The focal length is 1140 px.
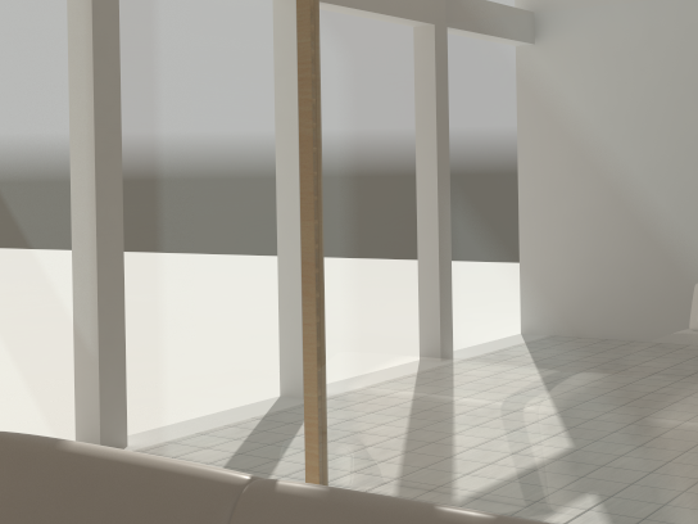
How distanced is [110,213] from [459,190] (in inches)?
52.1

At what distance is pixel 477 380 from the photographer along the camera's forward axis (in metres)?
2.93

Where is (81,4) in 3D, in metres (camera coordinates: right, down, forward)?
(-0.89, -0.85, 3.73)

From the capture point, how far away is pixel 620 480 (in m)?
2.72

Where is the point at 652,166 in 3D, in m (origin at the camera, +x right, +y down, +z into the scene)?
(0.70, -0.22, 2.62)

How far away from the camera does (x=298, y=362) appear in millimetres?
3296

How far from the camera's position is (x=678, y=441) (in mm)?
2635

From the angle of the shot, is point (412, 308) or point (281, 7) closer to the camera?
point (412, 308)

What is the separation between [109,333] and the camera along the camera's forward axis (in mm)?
3748

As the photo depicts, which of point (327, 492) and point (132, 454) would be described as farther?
point (132, 454)

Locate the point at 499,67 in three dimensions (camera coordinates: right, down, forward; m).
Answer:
(0.38, -0.49, 2.83)

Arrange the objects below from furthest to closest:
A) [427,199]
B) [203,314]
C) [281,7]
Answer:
[203,314]
[281,7]
[427,199]

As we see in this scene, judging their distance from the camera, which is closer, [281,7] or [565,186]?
[565,186]

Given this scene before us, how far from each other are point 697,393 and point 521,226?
0.57 m

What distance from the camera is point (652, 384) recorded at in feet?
8.73

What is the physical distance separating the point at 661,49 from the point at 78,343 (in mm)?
2184

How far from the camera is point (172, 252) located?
11.7ft

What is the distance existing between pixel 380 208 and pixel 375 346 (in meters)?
0.37

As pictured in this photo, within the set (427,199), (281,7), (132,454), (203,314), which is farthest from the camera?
(203,314)

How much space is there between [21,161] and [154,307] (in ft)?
2.62

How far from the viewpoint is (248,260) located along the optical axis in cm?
338

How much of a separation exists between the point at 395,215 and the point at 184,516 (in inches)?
40.5

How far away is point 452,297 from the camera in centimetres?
296
